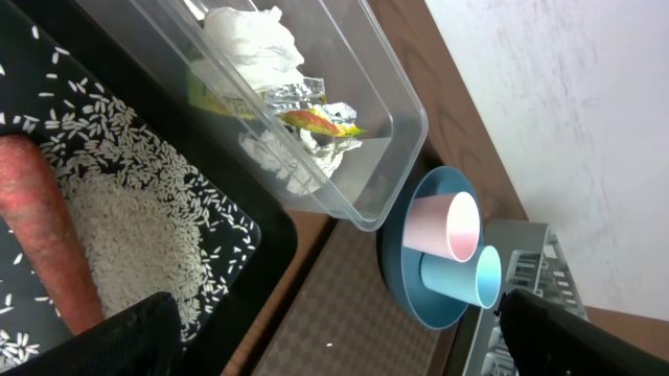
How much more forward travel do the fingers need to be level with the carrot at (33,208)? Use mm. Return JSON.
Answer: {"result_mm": 81}
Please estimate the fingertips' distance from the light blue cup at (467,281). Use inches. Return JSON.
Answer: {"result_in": 14}
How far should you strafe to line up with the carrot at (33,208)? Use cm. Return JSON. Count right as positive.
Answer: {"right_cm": -16}
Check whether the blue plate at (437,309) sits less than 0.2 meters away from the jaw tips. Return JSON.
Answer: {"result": false}
